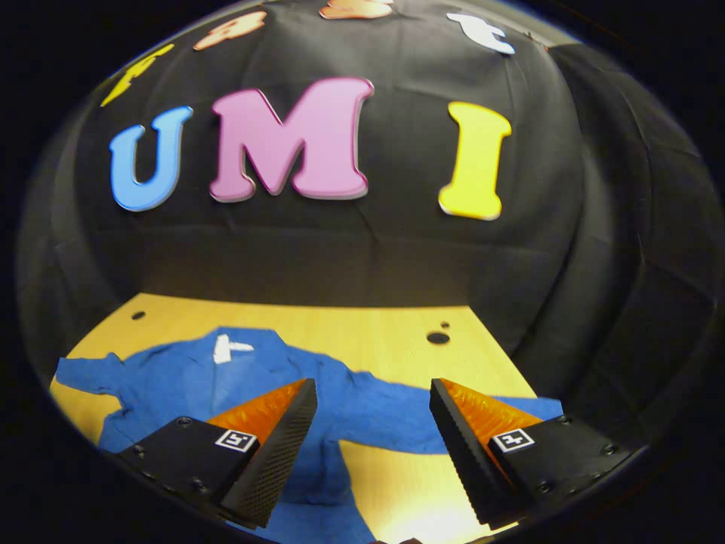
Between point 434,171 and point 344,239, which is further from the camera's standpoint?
point 344,239

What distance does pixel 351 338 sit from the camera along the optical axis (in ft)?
1.662

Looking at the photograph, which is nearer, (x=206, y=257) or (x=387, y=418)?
(x=387, y=418)

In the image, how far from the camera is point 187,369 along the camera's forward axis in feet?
1.082

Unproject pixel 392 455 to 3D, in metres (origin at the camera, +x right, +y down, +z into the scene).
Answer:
(0.037, 0.275, 0.226)

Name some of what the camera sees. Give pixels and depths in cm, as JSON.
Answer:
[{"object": "garment", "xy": [186, 378], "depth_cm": 30.4}, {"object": "wooden table", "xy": [368, 332], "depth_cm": 53.3}]

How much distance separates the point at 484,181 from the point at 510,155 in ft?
0.367

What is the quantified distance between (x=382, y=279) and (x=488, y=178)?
378 millimetres

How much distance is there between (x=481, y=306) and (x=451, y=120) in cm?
56.6

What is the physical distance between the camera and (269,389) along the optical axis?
321mm

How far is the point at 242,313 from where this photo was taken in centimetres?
57.3

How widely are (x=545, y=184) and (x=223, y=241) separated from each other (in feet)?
2.726

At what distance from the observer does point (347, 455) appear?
0.226m

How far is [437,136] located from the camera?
40.8 cm

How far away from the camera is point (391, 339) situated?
1.663ft

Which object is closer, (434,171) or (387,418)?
(387,418)

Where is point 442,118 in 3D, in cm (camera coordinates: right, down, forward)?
(16.6, -37.1, 38.7)

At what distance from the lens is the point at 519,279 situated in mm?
588
